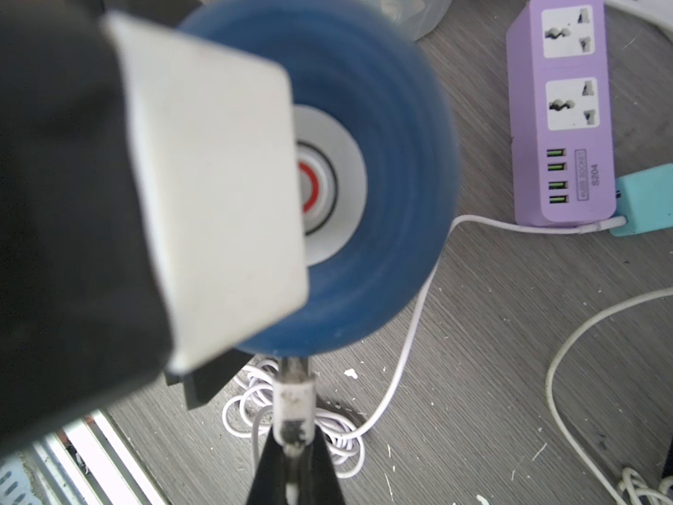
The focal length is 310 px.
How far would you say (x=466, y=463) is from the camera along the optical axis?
253 mm

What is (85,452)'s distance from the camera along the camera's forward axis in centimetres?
25.5

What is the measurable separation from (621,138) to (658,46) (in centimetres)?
7.1

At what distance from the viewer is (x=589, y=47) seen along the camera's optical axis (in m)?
0.243

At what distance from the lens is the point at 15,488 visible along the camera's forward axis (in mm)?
251

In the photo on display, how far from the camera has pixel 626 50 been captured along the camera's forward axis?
0.276m

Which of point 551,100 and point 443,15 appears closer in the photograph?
point 551,100

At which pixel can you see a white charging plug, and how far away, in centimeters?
(294,400), 7.4 centimeters

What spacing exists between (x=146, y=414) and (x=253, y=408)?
101mm

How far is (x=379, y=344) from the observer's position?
0.260 metres

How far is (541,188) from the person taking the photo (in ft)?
0.780

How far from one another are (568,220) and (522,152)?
0.058m

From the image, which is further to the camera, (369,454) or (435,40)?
(435,40)

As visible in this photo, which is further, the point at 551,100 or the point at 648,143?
the point at 648,143

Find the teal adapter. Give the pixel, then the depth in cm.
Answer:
(656, 200), 23.8 cm

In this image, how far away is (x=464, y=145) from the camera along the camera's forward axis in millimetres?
271

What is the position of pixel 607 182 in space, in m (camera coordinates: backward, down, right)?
(-0.235, -0.044, 0.182)

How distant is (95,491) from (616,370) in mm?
450

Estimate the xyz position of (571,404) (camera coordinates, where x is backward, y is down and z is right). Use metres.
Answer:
(-0.256, 0.110, 0.179)

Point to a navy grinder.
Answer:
(400, 177)
